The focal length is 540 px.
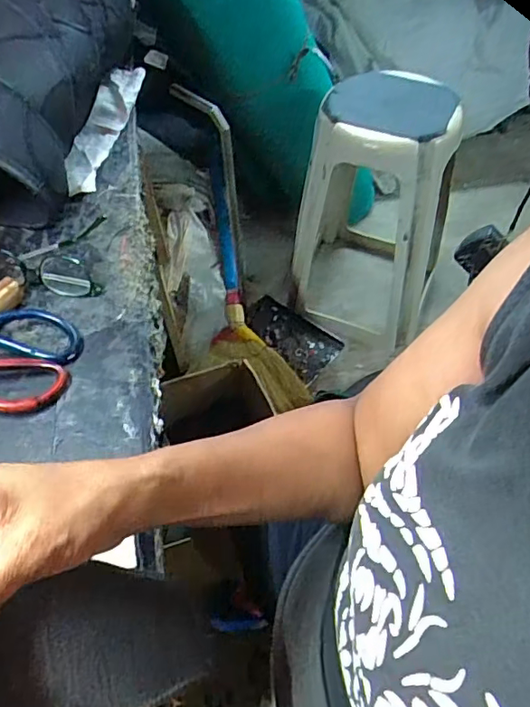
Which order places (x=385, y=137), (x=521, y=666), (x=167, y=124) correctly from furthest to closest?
(x=167, y=124)
(x=385, y=137)
(x=521, y=666)

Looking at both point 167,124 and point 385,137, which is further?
point 167,124

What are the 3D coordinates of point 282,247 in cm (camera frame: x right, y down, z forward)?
(5.4, -32.4, 166.2)

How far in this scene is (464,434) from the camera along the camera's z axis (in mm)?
273

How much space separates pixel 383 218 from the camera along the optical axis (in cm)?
175.2

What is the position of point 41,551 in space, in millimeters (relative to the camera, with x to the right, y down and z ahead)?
(-99, 87, 240)

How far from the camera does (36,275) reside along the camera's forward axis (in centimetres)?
56.5

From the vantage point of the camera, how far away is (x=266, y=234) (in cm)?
164.1

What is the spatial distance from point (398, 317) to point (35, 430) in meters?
1.083

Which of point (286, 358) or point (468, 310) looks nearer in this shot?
point (468, 310)

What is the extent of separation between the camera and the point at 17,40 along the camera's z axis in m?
0.587

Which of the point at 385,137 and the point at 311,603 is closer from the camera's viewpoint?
the point at 311,603

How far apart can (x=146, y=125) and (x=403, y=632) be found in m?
1.298

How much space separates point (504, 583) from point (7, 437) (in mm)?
394

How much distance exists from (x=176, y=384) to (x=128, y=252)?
1.923 feet

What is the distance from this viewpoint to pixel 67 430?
46.2 centimetres

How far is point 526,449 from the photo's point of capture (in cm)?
24.6

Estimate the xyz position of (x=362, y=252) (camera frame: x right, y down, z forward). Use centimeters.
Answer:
(28.7, -29.7, 160.5)

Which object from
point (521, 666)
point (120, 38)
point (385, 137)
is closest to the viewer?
point (521, 666)

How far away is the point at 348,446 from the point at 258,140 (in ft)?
3.701

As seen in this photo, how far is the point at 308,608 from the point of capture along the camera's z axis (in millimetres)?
402

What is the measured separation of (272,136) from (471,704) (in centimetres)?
131.2

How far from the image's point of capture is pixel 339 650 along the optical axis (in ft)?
1.089
